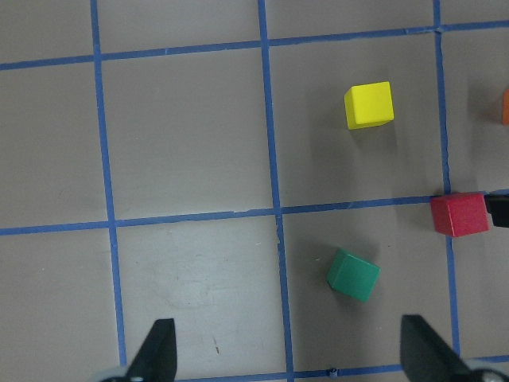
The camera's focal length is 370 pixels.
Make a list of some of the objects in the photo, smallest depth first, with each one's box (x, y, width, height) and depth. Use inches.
1. yellow cube: [344, 81, 50, 49]; 18.6 in
2. green cube: [327, 248, 53, 54]; 18.7 in

